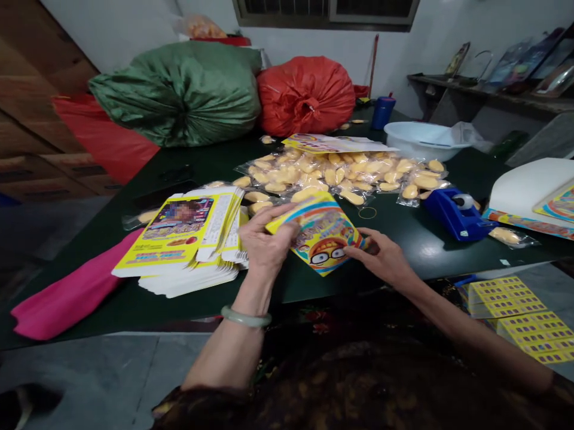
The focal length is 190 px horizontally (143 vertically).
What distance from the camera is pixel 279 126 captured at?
2.354ft

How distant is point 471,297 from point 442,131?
2.819 feet

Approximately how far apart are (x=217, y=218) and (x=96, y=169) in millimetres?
1963

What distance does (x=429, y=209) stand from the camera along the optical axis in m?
0.414

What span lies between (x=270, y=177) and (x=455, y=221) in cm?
45.5

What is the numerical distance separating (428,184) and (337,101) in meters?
0.524

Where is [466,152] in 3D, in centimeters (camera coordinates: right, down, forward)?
(98.1, -46.2, 87.2)

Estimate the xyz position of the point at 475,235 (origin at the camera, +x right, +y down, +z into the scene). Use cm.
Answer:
(37.8, 5.5, 31.9)

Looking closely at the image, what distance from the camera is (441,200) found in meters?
0.369

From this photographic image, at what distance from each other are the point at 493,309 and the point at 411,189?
688 mm

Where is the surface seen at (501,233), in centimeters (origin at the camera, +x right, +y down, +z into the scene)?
(45.4, 5.3, 32.6)

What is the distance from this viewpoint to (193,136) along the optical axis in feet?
2.378

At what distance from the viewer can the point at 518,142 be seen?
50.37 inches

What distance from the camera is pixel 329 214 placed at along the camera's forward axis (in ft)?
0.848

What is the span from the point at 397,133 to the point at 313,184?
405 mm

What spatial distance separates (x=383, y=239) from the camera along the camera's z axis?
0.277 metres

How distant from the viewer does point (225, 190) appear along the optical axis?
0.423 meters

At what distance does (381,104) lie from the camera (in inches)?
29.19
